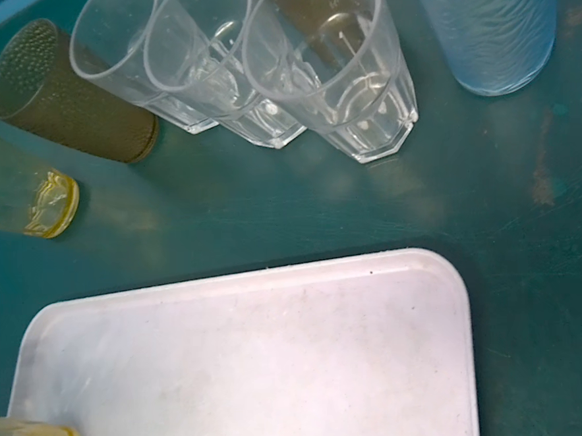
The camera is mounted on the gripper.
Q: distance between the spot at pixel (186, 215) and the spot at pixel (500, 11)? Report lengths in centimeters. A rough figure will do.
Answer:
27
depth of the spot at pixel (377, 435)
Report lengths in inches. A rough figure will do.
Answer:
9
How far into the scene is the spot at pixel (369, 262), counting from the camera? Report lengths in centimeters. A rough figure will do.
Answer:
27
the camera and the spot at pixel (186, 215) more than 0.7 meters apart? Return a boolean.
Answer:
False
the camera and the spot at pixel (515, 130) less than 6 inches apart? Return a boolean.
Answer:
False
